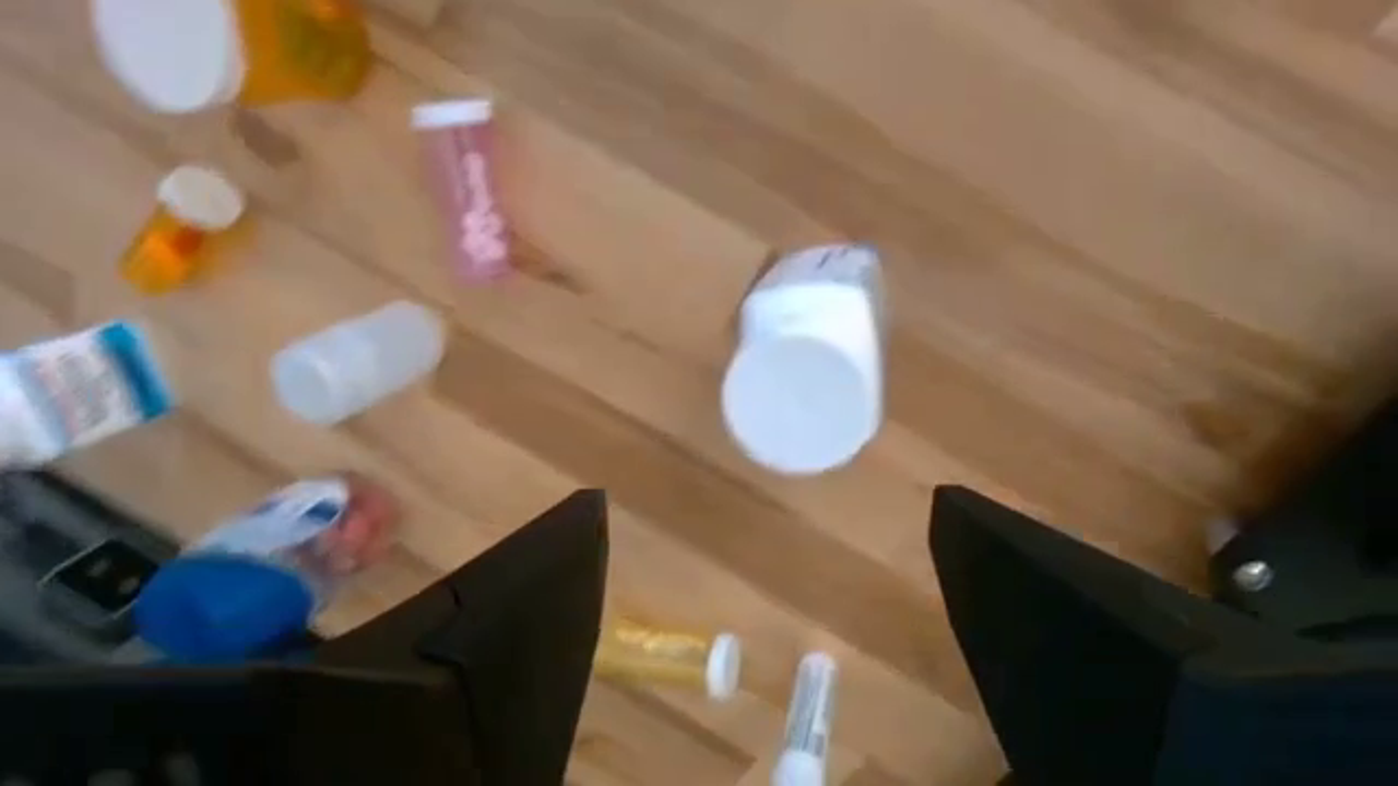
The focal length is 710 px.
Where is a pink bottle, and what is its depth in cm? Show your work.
Pixel: (448, 121)
Edge pixels: (450, 100), (473, 280)
Size in pixels = √((473 - 450)² + (280 - 100)²) = 181 px
Actual size ≈ 6.8 cm
Distance = focal length × actual size / size in pixels = 710 × 6.8 / 181 = 26.7 cm
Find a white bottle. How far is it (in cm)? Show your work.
Pixel: (84, 389)
Edge pixels: (56, 339), (91, 445)
Size in pixels = √((91 - 56)² + (445 - 339)²) = 112 px
Actual size ≈ 4.8 cm
Distance = focal length × actual size / size in pixels = 710 × 4.8 / 112 = 30.4 cm
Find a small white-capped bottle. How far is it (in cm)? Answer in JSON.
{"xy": [813, 697], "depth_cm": 30.2}
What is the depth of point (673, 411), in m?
0.282
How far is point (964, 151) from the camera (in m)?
0.222
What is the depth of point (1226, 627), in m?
0.064
